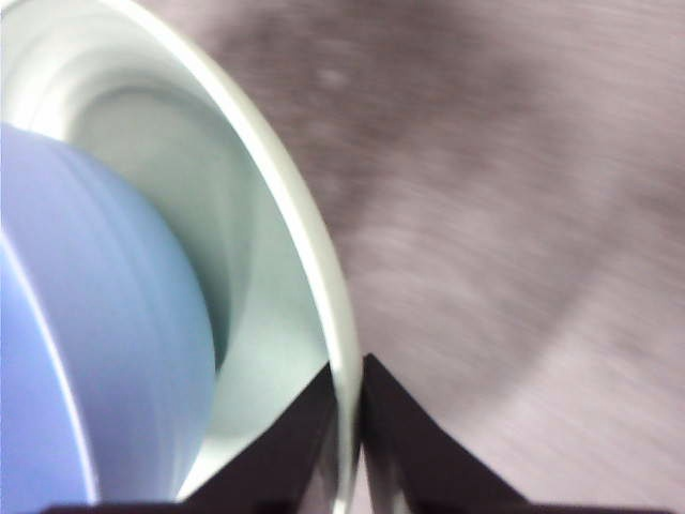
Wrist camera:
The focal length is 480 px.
closest to cam between the spot at <547, 287> and the spot at <170, 44>?
spot at <170, 44>
Who is nearer to the camera, the spot at <360, 20> or the spot at <134, 147>?
spot at <134, 147>
Estimate the camera's range to the spot at <521, 497>. (in m) Round it. Leave out the unit.
0.07
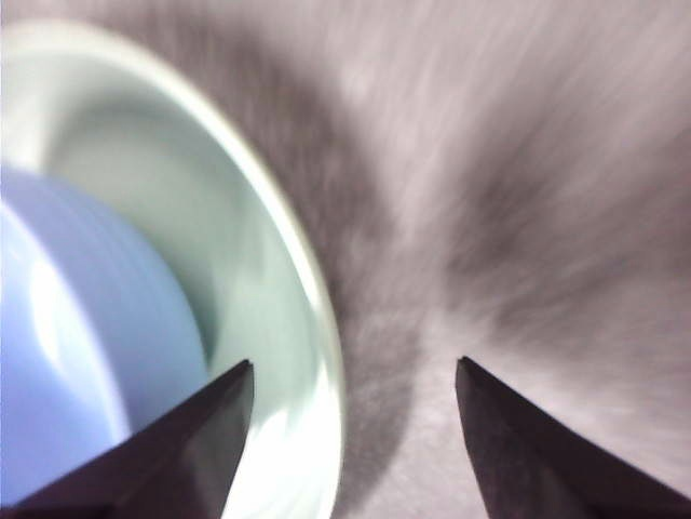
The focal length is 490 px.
closest to cam between the spot at <149, 225> and the spot at <661, 414>?
spot at <661, 414>
Who is nearer to the camera, the spot at <530, 131> or the spot at <392, 483>?
spot at <530, 131>
Estimate the camera's range to the spot at <249, 479>. (in m) Round it. Leave out the unit.
0.17
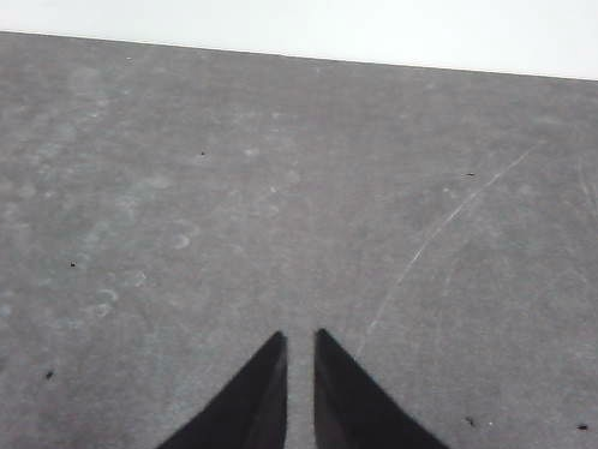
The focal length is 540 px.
closest to cam between the spot at <107, 346> and the spot at <142, 129>?
spot at <107, 346>
Who is nearer to the camera, the spot at <449, 11> or the spot at <193, 406>?
spot at <193, 406>
Estimate the camera's range to the spot at <419, 78>. (in m) Round it. Leave out the unit.
0.67
